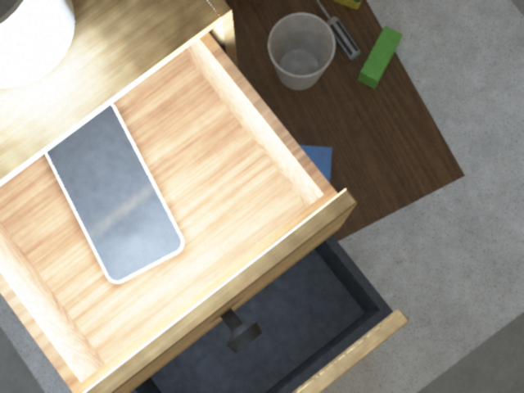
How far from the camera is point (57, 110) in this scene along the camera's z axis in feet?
1.827

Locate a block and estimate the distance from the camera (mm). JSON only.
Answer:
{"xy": [380, 56], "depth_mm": 1195}

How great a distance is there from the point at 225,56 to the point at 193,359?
356 mm

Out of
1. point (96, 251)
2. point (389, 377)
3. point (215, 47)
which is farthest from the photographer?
point (389, 377)

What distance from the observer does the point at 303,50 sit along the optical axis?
1.234 metres

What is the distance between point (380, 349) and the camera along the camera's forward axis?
1173 mm

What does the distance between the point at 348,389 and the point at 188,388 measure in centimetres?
38.3

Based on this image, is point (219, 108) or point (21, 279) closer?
point (21, 279)

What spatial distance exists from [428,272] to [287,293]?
393 millimetres

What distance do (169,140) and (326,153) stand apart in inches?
19.52

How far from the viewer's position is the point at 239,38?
1242 millimetres

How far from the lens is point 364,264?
119.1 centimetres

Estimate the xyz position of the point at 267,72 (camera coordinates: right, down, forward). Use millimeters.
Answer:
(8, -178, 1233)

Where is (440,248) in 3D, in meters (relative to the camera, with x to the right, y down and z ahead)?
(0.248, 0.072, 1.194)

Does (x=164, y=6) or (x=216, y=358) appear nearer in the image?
(x=164, y=6)

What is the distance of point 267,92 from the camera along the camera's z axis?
1.229m

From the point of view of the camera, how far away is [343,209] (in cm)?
55.6

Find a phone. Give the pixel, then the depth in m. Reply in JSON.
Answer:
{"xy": [115, 197], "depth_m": 0.699}

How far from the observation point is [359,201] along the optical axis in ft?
3.948
